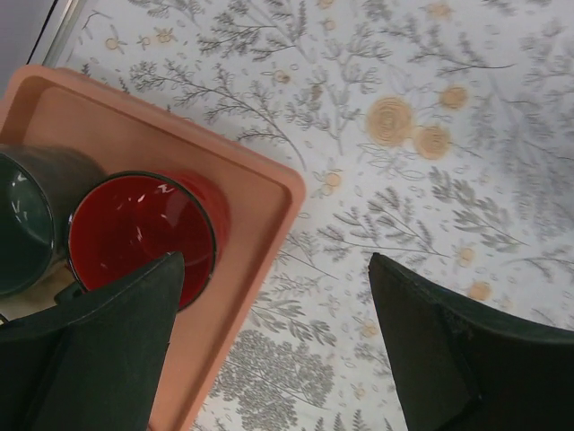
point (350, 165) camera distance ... 29.6 cm
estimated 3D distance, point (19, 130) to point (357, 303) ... 30.9 cm
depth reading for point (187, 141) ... 27.5 cm
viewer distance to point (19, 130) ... 26.3 cm
